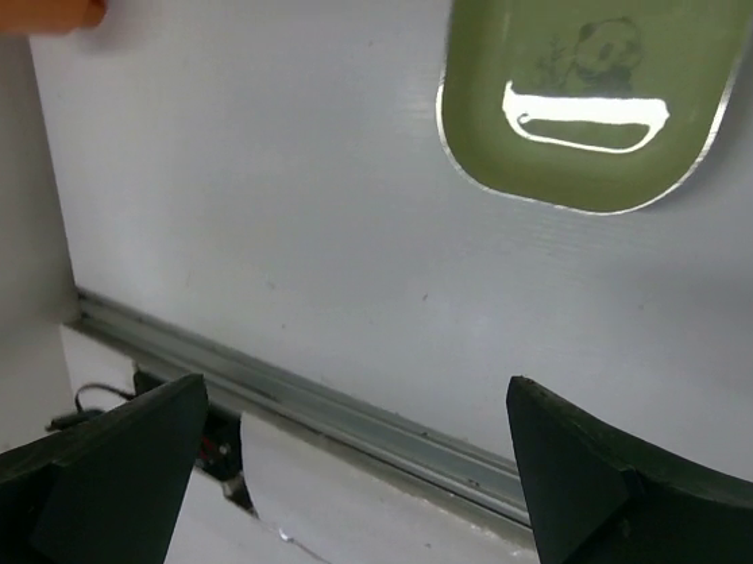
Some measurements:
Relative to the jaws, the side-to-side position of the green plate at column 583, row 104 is 120 millimeters to the right.
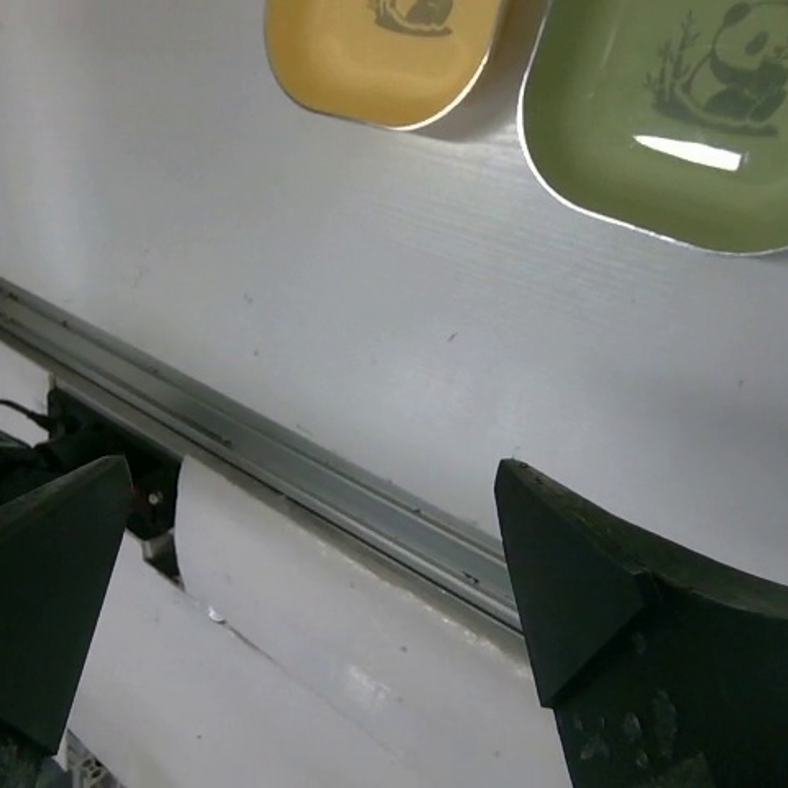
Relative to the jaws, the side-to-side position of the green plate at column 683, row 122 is 157 millimeters to the right.
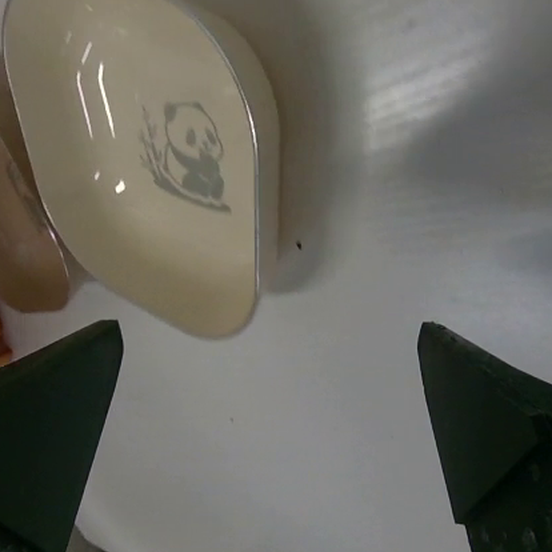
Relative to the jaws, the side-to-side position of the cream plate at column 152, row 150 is 59 millimeters to the left.
